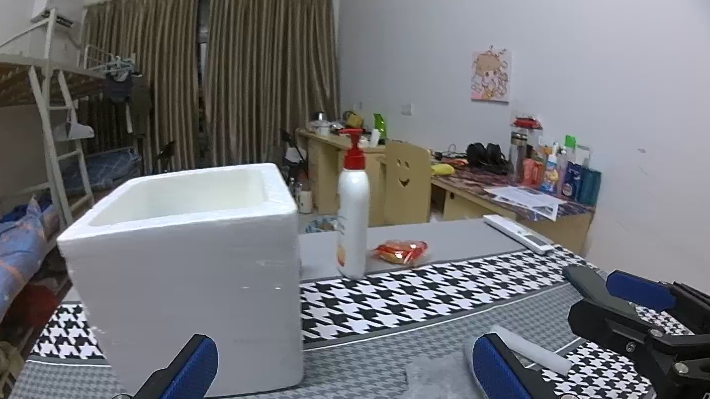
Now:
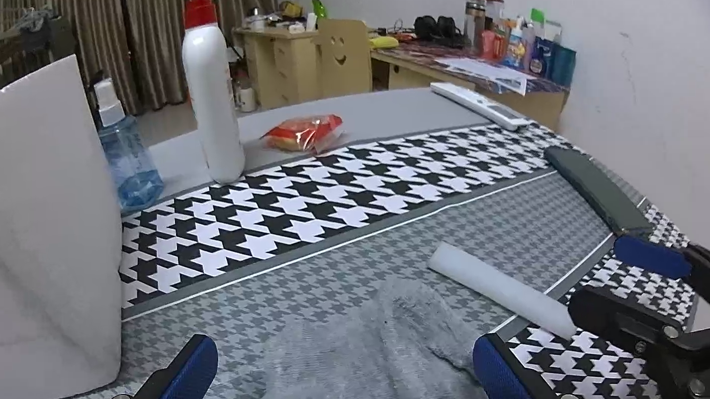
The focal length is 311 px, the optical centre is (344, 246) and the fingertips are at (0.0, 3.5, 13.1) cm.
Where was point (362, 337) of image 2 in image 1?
[455, 367]
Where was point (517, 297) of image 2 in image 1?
[536, 353]
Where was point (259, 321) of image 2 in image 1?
[396, 358]
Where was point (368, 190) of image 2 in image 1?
[448, 294]
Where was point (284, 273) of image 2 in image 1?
[406, 336]
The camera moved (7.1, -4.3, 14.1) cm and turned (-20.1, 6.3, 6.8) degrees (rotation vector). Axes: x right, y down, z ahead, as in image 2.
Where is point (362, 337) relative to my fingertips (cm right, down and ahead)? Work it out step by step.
In image 1: (455, 367)
Lens distortion: too large to triangulate
Depth by eye ≈ 15.5 cm
Right of the camera ≈ 0.9 cm
Down from the camera ≈ 4.7 cm
Offset = (right, down, depth) − fingertips = (0.9, 4.7, 15.5) − (0.0, 3.5, 13.1) = (0.9, 1.2, 2.4) cm
Would closing now pinch that exact spot? no
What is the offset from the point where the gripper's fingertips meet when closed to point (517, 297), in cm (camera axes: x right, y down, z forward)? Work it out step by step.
In image 1: (536, 353)
Lens distortion: too large to triangulate
Depth by eye ≈ 16.3 cm
Right of the camera ≈ 10.4 cm
Down from the camera ≈ 3.0 cm
Offset = (right, down, depth) − fingertips = (10.4, 3.0, 16.3) − (0.0, 3.5, 13.1) = (10.4, -0.5, 3.2) cm
Would closing now pinch that exact spot? no
